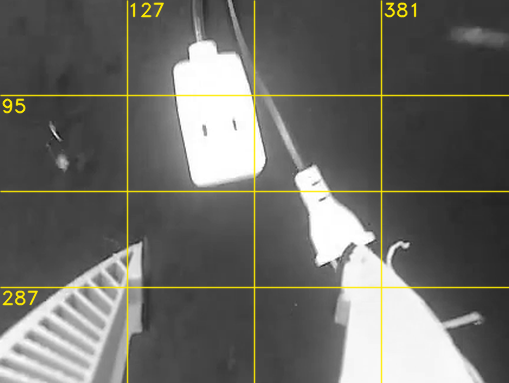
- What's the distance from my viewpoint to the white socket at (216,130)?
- Roughly 20.0 cm
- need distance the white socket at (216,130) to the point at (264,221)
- Roughly 4.5 cm
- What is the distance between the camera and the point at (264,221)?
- Roughly 22.1 cm
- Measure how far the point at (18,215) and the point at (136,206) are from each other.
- Roughly 4.9 cm
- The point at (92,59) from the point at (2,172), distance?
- Roughly 6.0 cm
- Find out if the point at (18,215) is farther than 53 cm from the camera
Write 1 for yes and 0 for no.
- 0
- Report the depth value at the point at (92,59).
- Roughly 22.2 cm
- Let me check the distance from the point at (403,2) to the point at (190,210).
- Roughly 12.4 cm
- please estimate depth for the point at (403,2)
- Roughly 23.1 cm
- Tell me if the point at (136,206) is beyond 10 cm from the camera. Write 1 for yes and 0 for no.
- 1
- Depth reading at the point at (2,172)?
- Roughly 21.6 cm
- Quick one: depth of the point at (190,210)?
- Roughly 21.9 cm
